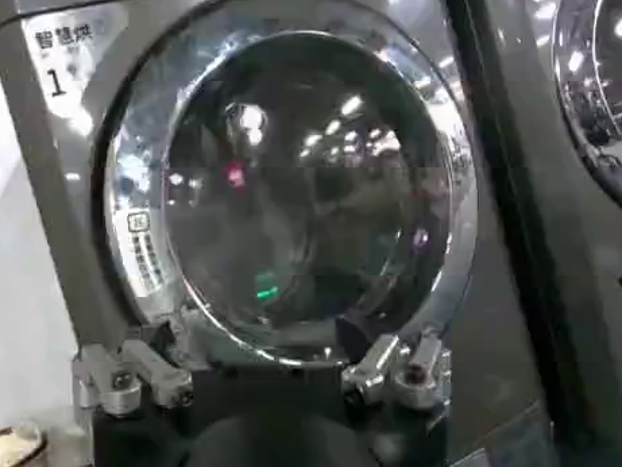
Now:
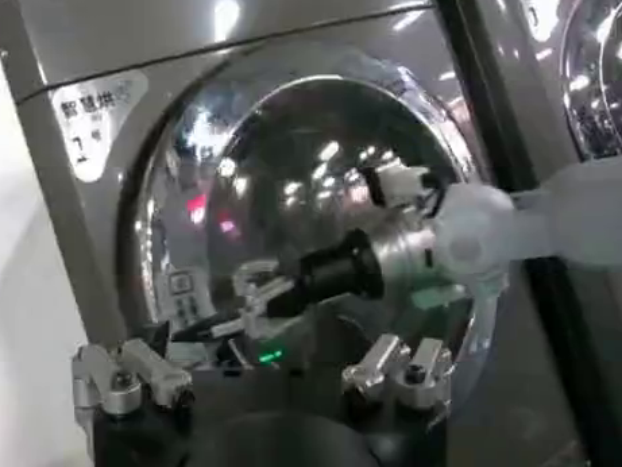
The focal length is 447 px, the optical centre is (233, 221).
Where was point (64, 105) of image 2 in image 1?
[38, 35]
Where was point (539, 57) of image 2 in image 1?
[535, 18]
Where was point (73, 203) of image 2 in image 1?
[46, 138]
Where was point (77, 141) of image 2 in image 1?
[52, 73]
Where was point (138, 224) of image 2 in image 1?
[113, 164]
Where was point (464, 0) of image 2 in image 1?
out of view
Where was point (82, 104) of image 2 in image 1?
[58, 35]
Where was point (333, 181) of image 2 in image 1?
[317, 133]
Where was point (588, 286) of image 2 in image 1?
[565, 258]
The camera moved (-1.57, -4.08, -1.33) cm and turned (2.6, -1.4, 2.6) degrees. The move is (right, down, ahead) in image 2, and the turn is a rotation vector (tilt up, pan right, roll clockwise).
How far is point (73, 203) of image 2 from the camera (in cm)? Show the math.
In image 1: (46, 138)
Lens distortion: small
Corrected for the turn = (46, 138) rotated by (-2.6, 1.4, -2.6) degrees = (57, 168)
Shift in y = 168 − 203 = -35 px
Pixels from centre = 168 − 221 = -53 px
Depth = (focal length × move down − pixels from centre × move ahead) ÷ shift = (447 × (-4.08) − (-53) × (-1.33)) ÷ (-35) = (-1823.76 − 70.49) ÷ (-35) = -1894.25 ÷ (-35) = 54.1 cm
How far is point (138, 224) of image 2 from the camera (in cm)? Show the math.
In image 1: (113, 164)
Lens distortion: small
Corrected for the turn = (113, 164) rotated by (-2.6, 1.4, -2.6) degrees = (123, 190)
Shift in y = 190 − 224 = -34 px
Pixels from centre = 190 − 221 = -31 px
Depth = (focal length × move down − pixels from centre × move ahead) ÷ shift = (447 × (-4.08) − (-31) × (-1.33)) ÷ (-34) = (-1823.76 − 41.23) ÷ (-34) = -1864.99 ÷ (-34) = 54.9 cm
